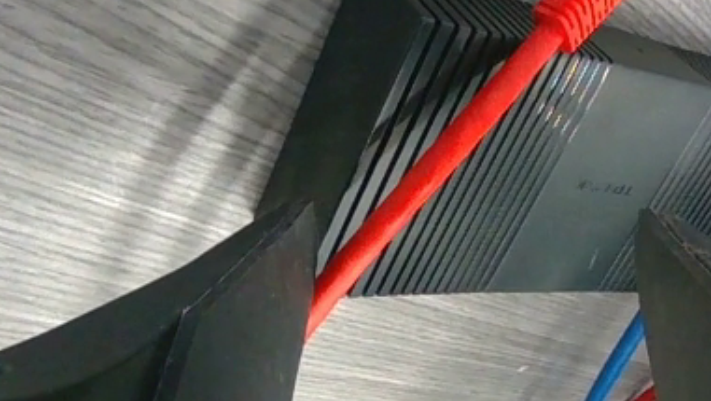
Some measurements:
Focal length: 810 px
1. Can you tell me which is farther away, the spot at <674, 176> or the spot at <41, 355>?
The spot at <674, 176>.
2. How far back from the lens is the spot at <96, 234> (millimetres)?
About 176 mm.
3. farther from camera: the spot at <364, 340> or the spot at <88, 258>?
The spot at <364, 340>.
